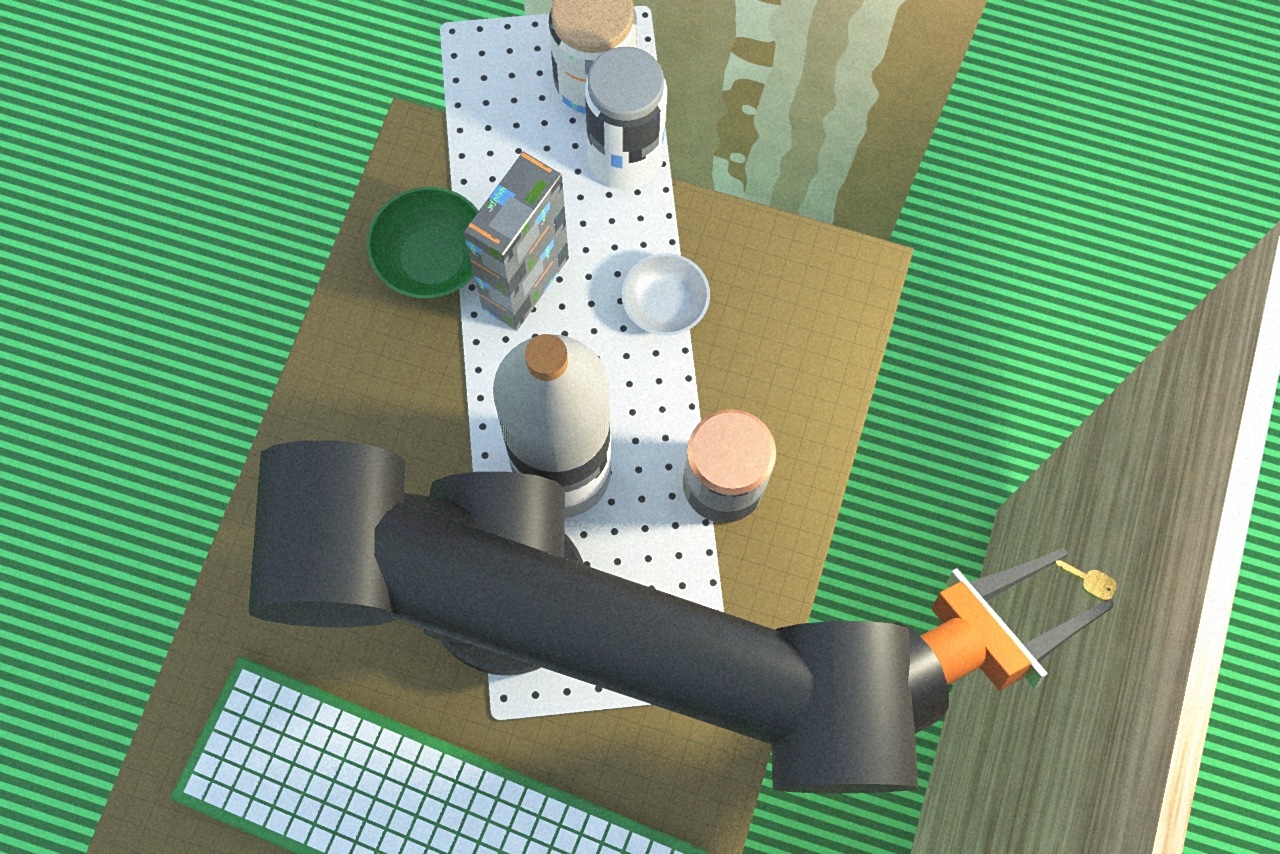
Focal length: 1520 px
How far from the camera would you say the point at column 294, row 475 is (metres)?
1.08 m
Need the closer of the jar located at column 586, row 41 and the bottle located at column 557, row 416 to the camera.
the bottle
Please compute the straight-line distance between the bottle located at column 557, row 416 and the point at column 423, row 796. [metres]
0.38 m
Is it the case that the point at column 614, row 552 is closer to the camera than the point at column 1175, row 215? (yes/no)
yes
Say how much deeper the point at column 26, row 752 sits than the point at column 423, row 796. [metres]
0.76 m
